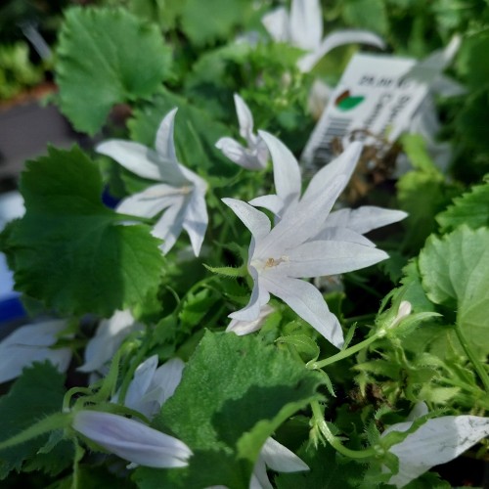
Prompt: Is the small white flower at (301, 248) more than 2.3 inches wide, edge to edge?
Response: no

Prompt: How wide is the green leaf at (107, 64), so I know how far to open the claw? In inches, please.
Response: 1.1 inches

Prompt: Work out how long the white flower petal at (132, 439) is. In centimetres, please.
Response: 2.0 centimetres

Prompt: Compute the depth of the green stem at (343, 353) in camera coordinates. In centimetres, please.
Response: 15.4 centimetres

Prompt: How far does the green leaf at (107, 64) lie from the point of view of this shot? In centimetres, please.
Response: 21.8 centimetres

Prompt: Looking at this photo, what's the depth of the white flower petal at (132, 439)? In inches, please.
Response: 5.6 inches

